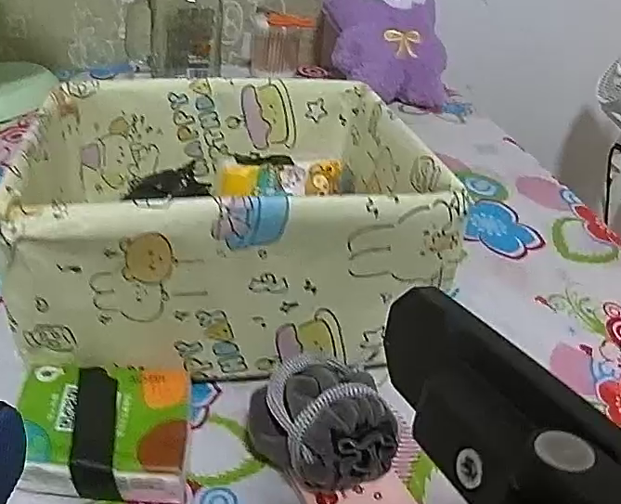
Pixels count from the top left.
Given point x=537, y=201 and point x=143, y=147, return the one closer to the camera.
Point x=143, y=147
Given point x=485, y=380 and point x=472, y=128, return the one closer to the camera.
Point x=485, y=380
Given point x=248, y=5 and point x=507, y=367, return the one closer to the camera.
Point x=507, y=367
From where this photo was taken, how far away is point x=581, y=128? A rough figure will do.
89 centimeters
